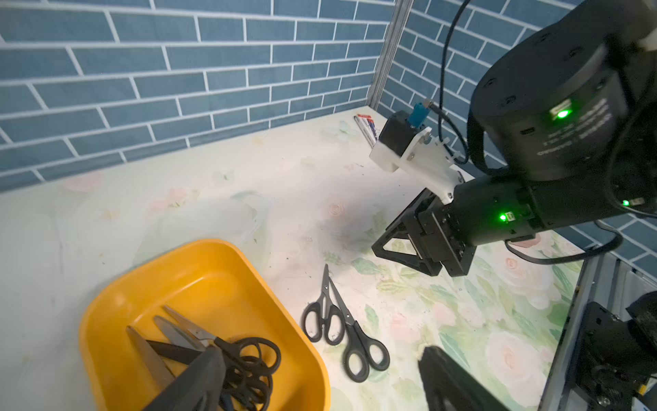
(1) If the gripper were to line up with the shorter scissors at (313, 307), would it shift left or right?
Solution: left
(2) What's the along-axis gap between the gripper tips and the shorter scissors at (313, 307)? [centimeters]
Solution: 18.2 centimeters
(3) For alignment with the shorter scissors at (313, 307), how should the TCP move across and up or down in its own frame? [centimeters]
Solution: 1.1 centimeters to the left; 16.8 centimeters down
